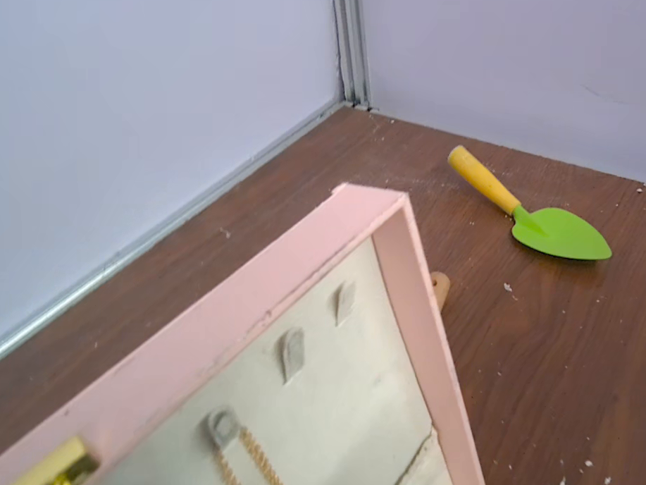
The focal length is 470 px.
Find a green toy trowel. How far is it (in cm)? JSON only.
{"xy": [549, 230], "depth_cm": 48.1}
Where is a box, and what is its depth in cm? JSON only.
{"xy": [287, 404], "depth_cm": 15.2}
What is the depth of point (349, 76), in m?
0.736
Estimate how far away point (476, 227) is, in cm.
49.9
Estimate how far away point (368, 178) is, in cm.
57.5
